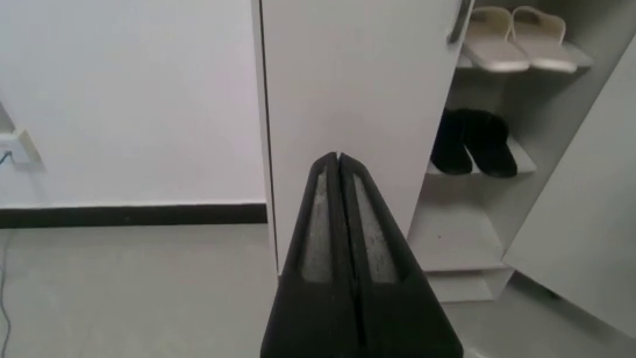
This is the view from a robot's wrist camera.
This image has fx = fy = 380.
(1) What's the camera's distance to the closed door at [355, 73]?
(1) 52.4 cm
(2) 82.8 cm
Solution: (1) 52.4 cm
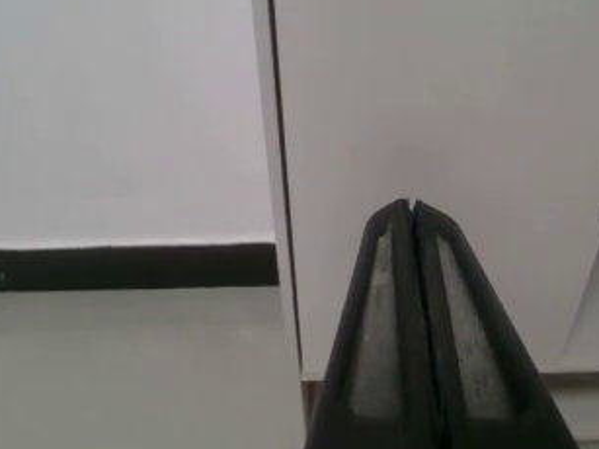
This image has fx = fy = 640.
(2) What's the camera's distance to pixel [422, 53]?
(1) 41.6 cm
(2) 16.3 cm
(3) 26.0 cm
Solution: (1) 41.6 cm
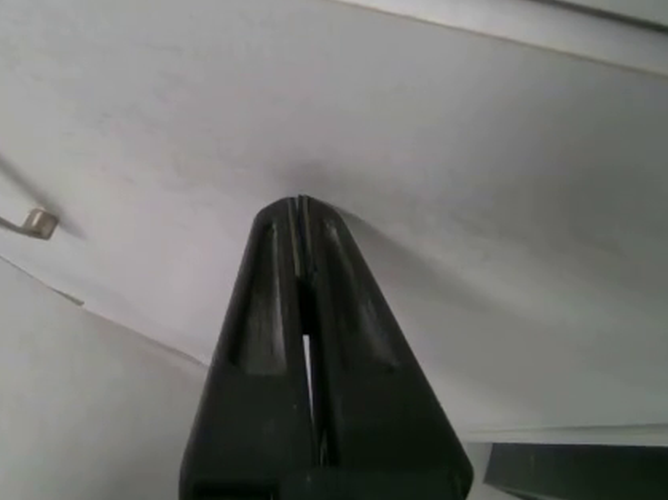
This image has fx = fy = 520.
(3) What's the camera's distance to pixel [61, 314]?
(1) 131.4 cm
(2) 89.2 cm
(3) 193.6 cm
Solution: (2) 89.2 cm
